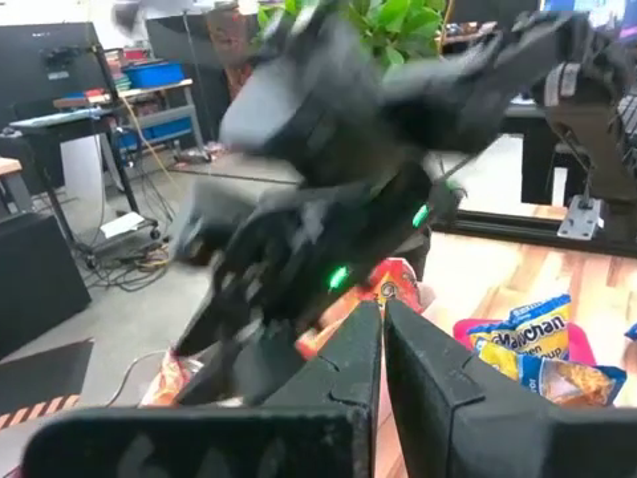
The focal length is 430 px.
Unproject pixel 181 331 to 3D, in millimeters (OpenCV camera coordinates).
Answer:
(-721, 487, 2302)

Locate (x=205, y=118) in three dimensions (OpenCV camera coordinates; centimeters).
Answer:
(-147.0, -156.5, 570.2)

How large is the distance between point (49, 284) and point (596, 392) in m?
2.781

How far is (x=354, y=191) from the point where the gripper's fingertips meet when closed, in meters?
0.117

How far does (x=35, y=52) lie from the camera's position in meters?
2.991

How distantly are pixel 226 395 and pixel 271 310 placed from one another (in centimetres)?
6.5

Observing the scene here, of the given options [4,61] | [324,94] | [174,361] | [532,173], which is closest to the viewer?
[324,94]

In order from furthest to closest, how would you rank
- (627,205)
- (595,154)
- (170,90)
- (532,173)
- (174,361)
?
(170,90), (532,173), (627,205), (595,154), (174,361)

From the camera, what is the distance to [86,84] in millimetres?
3202

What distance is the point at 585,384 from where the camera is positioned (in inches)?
12.86

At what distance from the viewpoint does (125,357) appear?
2.148 m

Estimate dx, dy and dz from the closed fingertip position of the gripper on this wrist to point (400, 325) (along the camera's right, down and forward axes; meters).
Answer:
(0.001, -0.002, -0.021)

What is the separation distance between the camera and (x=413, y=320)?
0.091 meters

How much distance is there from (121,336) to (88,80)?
1.978 metres

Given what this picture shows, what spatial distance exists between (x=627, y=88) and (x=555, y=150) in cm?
73.6

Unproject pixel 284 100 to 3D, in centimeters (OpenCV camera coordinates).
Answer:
(-1.6, -6.5, 20.3)

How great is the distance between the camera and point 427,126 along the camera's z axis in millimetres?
222

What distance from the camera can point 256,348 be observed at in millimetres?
250

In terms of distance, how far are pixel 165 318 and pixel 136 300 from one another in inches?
13.89

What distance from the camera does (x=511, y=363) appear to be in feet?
1.163

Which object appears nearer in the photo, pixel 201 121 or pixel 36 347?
pixel 36 347

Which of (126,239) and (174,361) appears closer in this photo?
(174,361)

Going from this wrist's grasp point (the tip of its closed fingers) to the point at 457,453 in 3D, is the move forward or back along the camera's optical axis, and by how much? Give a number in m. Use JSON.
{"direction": "back", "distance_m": 0.053}

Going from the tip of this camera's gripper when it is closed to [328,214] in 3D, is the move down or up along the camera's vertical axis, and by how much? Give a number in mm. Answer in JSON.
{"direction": "up", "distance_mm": 33}

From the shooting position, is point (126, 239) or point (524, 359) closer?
point (524, 359)

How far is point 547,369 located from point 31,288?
271.3cm

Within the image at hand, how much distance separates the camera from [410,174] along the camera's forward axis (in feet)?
0.752
